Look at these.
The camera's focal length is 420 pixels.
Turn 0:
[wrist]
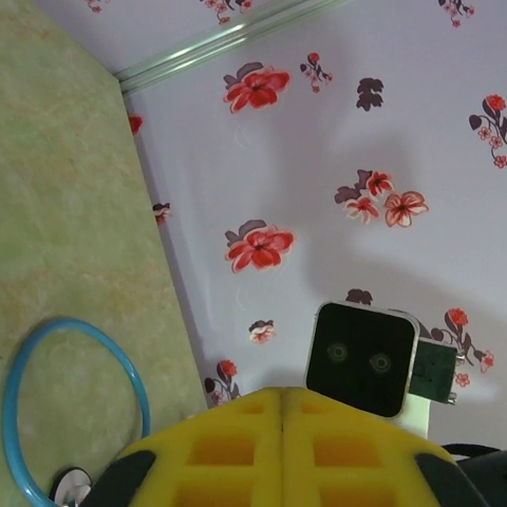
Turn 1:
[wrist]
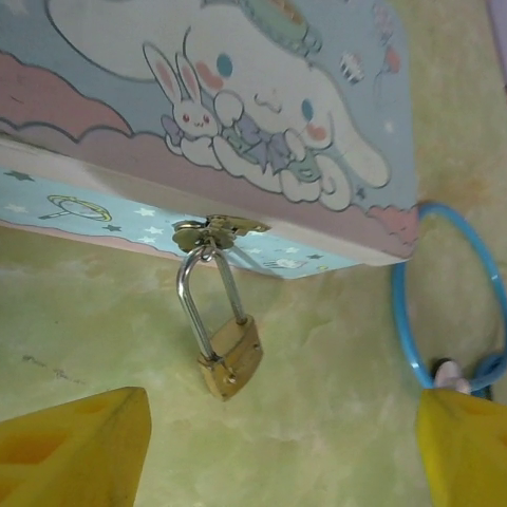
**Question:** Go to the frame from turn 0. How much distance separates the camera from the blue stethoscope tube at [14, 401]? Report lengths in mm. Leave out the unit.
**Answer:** 294

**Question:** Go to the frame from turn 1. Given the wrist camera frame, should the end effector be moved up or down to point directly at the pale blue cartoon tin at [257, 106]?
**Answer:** up

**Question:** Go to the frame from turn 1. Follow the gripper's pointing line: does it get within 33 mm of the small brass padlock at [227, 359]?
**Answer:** no

